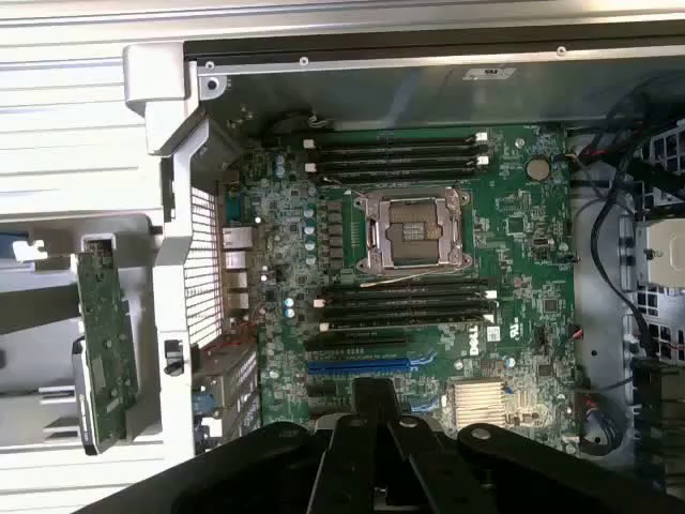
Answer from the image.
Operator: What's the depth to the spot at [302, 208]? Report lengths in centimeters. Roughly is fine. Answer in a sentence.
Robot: From the viewpoint of this photo, the spot at [302, 208] is 37cm away.
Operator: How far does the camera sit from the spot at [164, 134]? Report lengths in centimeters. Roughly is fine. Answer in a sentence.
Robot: Seen from the camera, the spot at [164, 134] lies at a depth of 23cm.
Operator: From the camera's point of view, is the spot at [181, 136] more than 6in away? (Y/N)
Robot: Y.
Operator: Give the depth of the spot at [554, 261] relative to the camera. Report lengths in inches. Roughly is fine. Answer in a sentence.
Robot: The distance between the lens and the spot at [554, 261] is 15in.
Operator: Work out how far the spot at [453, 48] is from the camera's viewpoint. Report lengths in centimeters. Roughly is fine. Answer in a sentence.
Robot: The camera sees the spot at [453, 48] at a depth of 22cm.
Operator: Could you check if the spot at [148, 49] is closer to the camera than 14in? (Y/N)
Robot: Y.
